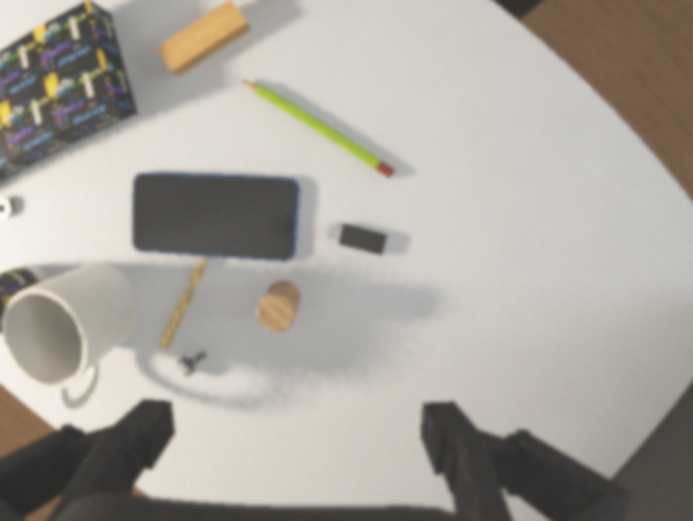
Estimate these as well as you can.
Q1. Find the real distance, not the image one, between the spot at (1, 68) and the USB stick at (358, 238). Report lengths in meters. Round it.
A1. Approx. 0.35 meters

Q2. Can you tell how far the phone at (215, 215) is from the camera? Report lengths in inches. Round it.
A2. Approx. 15 inches

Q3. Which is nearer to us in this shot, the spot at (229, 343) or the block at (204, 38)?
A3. The block at (204, 38)

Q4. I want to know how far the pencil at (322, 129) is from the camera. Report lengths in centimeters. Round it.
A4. Approx. 38 centimeters

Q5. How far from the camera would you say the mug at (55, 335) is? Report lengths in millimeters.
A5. Approx. 376 millimeters

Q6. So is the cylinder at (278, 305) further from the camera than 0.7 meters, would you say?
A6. No

